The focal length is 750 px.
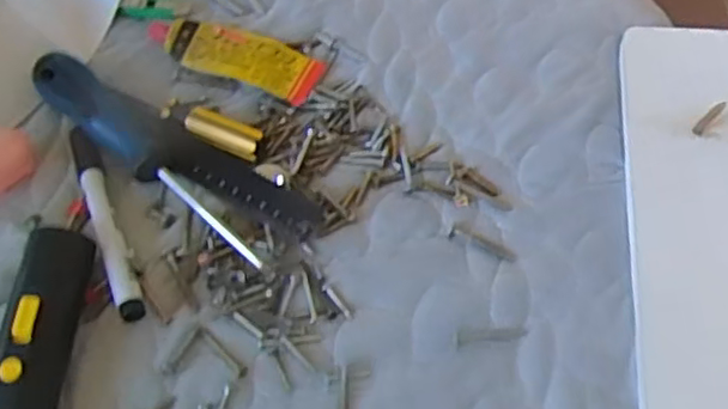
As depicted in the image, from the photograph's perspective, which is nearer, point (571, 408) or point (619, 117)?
point (571, 408)

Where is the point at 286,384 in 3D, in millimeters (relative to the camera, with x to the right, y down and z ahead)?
(-40, 94, 389)

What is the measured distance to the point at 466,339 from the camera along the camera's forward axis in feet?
1.316

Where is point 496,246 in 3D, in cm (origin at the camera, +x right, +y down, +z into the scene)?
(7.5, 2.4, 42.3)

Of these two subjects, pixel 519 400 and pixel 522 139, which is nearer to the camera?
pixel 519 400

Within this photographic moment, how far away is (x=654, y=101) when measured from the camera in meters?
0.476

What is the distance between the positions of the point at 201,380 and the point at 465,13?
11.57 inches

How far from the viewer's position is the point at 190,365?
0.393 meters

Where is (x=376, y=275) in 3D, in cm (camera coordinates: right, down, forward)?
(0.7, 4.0, 41.8)

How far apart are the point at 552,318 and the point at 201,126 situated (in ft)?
0.759

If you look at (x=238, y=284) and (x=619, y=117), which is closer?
(x=238, y=284)

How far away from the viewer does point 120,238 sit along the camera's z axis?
420 millimetres

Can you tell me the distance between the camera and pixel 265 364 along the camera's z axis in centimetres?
39.4

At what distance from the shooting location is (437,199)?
44.3cm

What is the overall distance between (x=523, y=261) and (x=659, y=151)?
0.145 m

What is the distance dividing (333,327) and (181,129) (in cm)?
15.4

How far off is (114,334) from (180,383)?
46 millimetres

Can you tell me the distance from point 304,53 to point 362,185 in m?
0.103

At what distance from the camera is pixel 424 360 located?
1.298 ft

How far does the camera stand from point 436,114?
0.468 m

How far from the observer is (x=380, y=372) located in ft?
1.288
